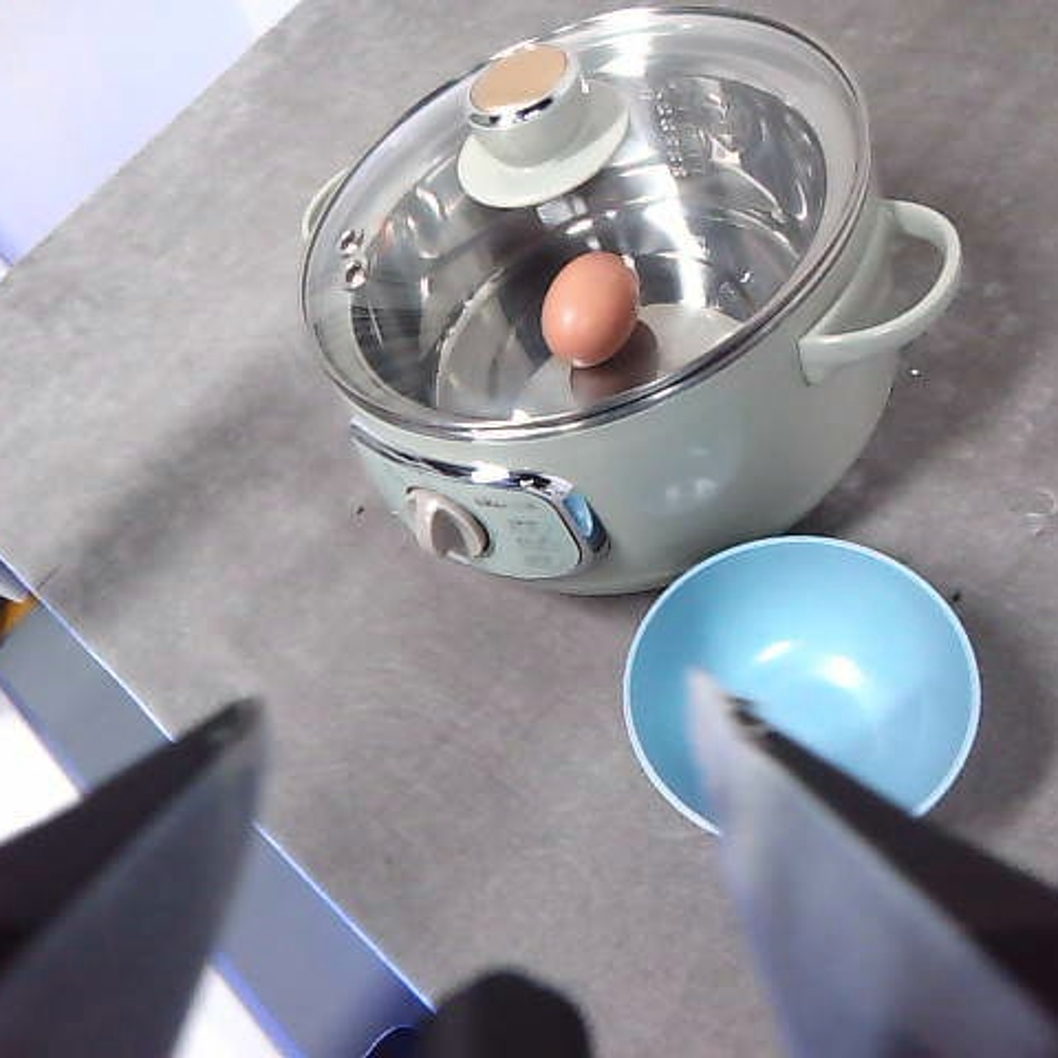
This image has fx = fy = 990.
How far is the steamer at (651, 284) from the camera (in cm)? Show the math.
True size ~ 22.8 cm
Edges: (363, 460), (869, 152)
Apparent size = sqrt((869 - 363)**2 + (460 - 152)**2) = 592 px
Distance = focal length * true size / apparent size = 990 * 22.8 / 592 = 38.1 cm
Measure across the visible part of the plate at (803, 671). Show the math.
True size ~ 12.5 cm
Edges: (622, 695), (977, 664)
Apparent size = sqrt((977 - 622)**2 + (695 - 664)**2) = 356 px
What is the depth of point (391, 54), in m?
0.813
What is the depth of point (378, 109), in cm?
77.2
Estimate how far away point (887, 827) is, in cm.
9.5
